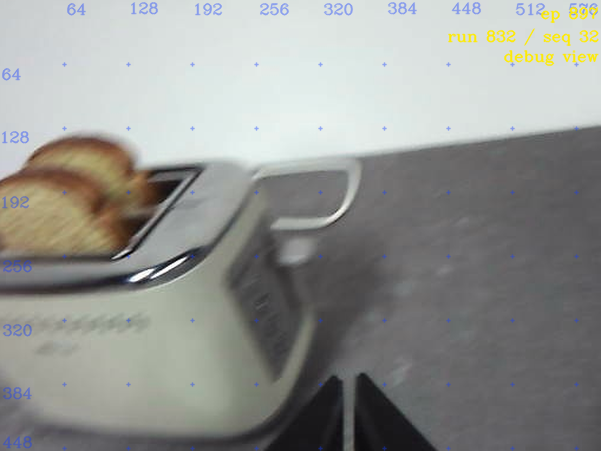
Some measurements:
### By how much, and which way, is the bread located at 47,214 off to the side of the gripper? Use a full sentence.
The side-to-side move that centers the gripper on the bread located at 47,214 is 19.4 cm to the left.

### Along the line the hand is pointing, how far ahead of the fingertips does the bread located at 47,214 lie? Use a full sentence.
Along the gripper's pointing direction, the bread located at 47,214 lies ahead of the fingertips by 23.2 cm.

